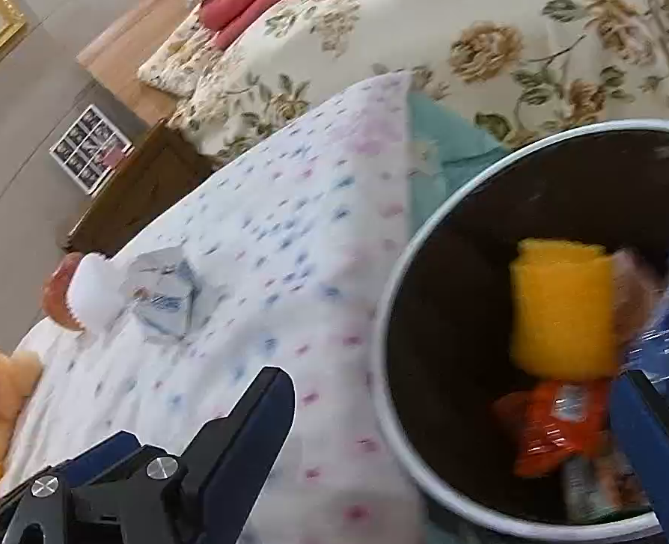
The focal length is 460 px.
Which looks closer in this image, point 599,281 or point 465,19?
point 599,281

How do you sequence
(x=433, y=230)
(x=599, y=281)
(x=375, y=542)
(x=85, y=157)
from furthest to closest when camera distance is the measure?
(x=85, y=157), (x=433, y=230), (x=599, y=281), (x=375, y=542)

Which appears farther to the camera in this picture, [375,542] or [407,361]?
[407,361]

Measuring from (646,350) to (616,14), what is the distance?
2.126 feet

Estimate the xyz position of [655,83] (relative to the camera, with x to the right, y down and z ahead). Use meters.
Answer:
(0.493, -0.303, 0.553)

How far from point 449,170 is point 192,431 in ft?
1.030

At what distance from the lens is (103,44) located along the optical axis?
152.3cm

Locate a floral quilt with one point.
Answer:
(477,33)

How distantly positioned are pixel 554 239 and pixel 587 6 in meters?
0.566

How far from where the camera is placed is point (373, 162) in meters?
0.313

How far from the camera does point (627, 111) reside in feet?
2.058

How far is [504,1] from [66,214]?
1661 millimetres

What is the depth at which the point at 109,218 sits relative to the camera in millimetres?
1372

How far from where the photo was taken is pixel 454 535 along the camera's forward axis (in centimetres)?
16.8

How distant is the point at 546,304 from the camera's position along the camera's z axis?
22.2cm

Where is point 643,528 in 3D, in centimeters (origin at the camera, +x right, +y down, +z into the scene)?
(8.4, 7.9, 9.8)

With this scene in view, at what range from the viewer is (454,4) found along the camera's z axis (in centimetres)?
71.8

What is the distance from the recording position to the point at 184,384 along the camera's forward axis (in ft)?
0.888
